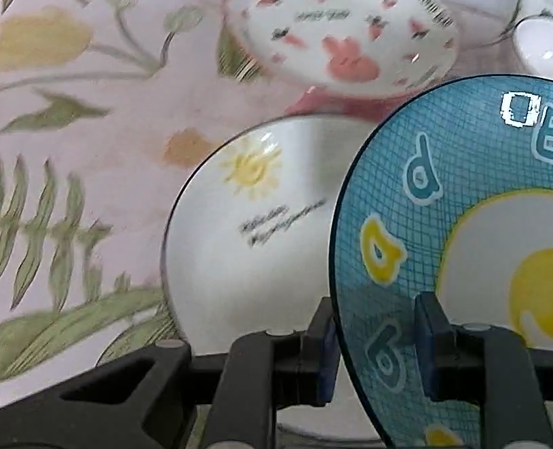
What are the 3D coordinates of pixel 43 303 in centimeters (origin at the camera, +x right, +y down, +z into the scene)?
(-14.0, 4.8, 27.9)

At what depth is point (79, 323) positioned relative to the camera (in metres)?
0.275

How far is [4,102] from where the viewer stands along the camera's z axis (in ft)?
1.140

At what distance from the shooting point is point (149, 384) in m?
0.085

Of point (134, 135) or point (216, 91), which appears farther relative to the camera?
point (216, 91)

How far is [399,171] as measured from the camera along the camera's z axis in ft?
0.573

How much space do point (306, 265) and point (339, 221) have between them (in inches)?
5.96

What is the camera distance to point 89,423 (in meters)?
0.071

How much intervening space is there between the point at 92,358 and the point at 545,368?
9.53 inches

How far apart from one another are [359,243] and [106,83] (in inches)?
11.23

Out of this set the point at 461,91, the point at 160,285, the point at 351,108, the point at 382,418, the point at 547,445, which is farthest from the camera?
the point at 351,108

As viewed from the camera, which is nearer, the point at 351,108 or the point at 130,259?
the point at 130,259

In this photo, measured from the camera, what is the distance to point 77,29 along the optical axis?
1.284 ft

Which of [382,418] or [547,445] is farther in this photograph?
[382,418]

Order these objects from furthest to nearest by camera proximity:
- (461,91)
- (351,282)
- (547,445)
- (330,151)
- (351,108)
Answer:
(351,108)
(330,151)
(461,91)
(351,282)
(547,445)

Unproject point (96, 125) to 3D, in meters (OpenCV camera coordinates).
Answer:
(-0.132, -0.068, 0.347)

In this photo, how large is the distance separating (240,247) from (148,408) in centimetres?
22.3

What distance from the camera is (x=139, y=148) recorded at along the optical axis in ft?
1.117

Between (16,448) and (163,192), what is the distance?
0.269m

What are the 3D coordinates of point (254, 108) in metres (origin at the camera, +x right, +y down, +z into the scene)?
(-0.018, -0.085, 0.368)

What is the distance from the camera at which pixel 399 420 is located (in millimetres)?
128

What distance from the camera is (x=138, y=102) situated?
36.1 cm

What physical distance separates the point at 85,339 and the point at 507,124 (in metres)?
0.244
